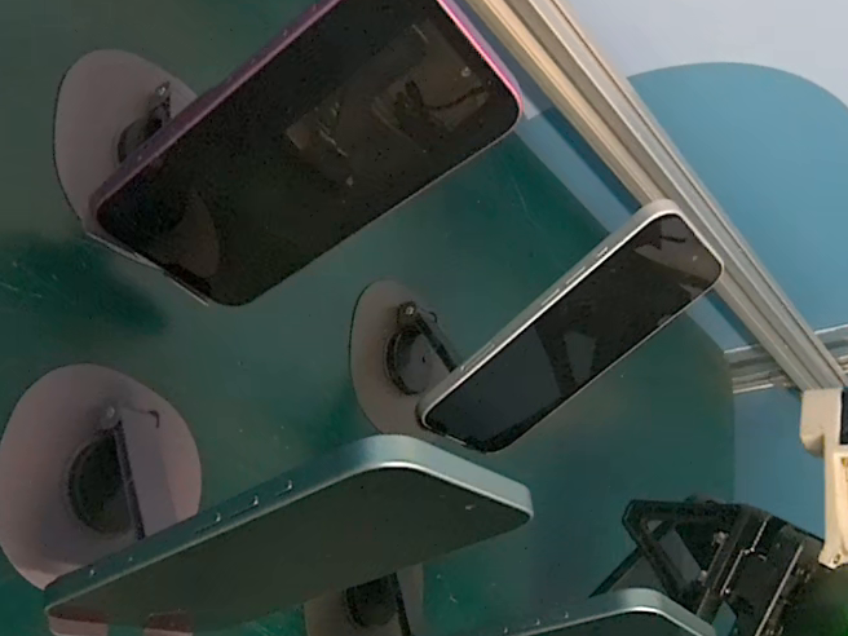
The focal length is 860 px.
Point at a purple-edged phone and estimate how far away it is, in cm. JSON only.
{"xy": [371, 100], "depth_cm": 27.1}
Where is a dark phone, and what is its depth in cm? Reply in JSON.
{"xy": [646, 272], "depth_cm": 37.6}
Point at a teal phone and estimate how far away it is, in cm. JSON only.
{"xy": [388, 503], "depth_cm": 22.0}
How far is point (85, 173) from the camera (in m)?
0.329
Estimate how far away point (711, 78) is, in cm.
55.1
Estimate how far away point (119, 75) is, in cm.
34.8
